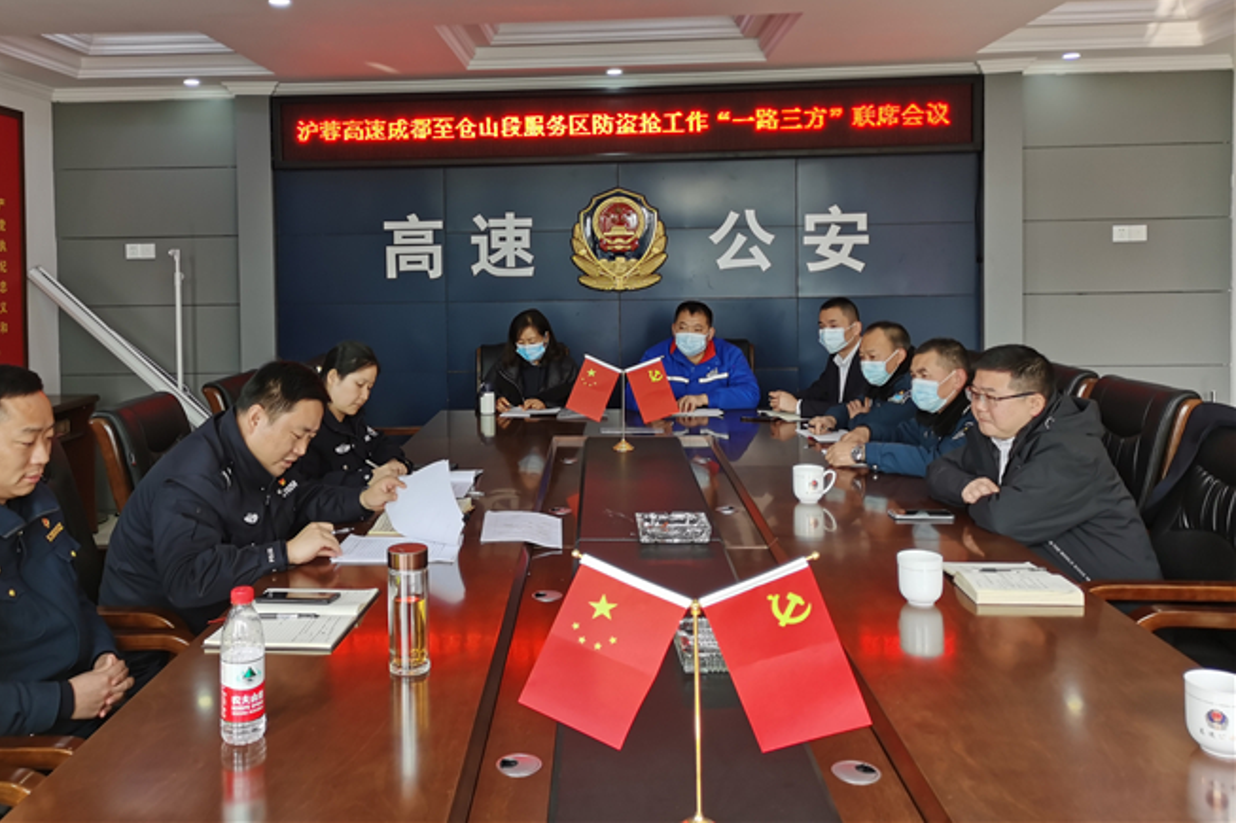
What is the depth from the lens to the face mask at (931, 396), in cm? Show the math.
Edge pixels: (910, 396), (952, 396)
Actual size across the view: about 13.7 cm
Apparent size = 952 - 910 = 42 px
Focal length: about 1110 px
Depth = focal length * actual size / apparent size = 1110 * 13.7 / 42 = 362.1 cm
